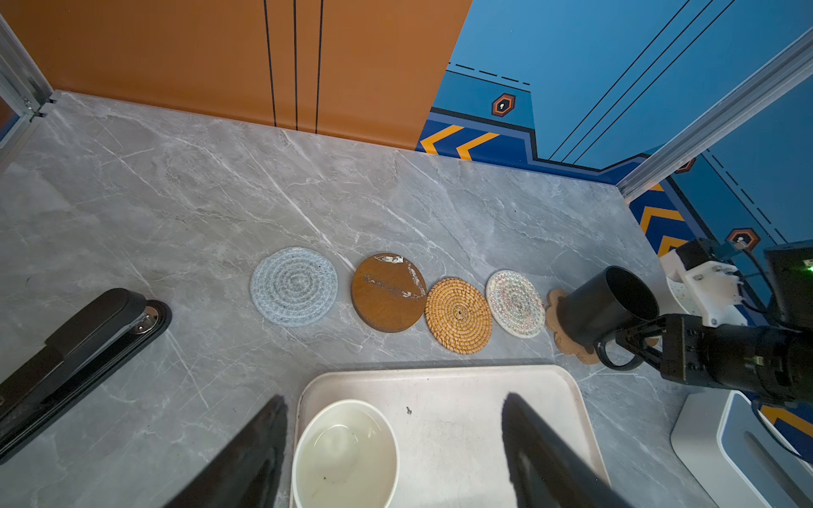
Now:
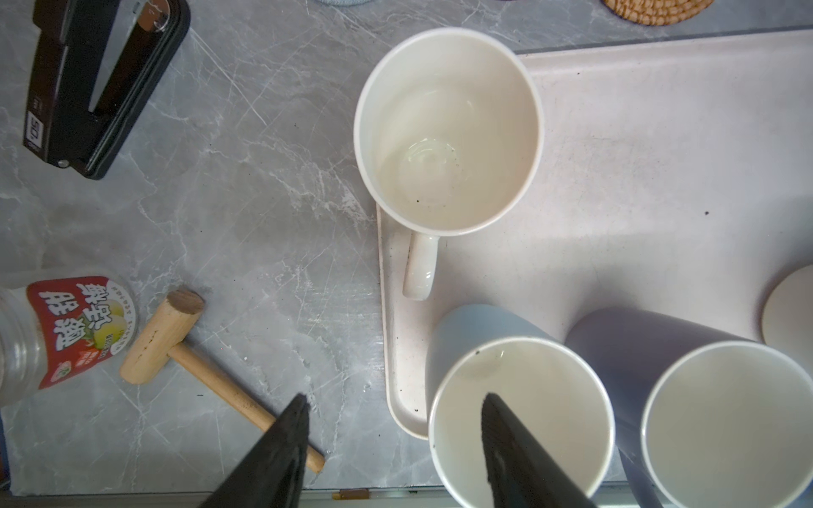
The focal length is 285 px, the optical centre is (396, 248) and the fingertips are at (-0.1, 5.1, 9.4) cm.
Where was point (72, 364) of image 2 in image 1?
out of view
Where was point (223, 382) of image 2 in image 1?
out of view
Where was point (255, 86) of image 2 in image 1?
[208, 376]
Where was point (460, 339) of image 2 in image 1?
out of view
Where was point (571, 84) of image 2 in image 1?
[424, 385]
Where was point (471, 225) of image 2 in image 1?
out of view
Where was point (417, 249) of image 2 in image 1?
out of view
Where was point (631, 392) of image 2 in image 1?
out of view
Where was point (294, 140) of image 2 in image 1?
[229, 422]
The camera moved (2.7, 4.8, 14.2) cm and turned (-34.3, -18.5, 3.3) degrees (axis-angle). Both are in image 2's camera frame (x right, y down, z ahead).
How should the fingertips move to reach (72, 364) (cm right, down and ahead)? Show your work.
Same point in image 1: out of view, so can't triangulate
Depth: about 20.3 cm
Right of the camera: about -23.1 cm
Down from the camera: about 7.7 cm
From the fingertips = (right, down, depth) - fingertips = (-23.1, 7.7, 20.3) - (-0.1, 5.1, 9.4) = (-23.0, 2.6, 10.9) cm
Between the fingers? no
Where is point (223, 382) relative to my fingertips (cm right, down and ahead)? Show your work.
Same point in image 1: out of view, so can't triangulate
Depth: about 23.4 cm
Right of the camera: about -14.2 cm
Down from the camera: about 10.2 cm
From the fingertips = (right, down, depth) - fingertips = (-14.2, 10.2, 23.4) - (-0.1, 5.1, 9.4) = (-14.1, 5.1, 14.0) cm
Between the fingers? no
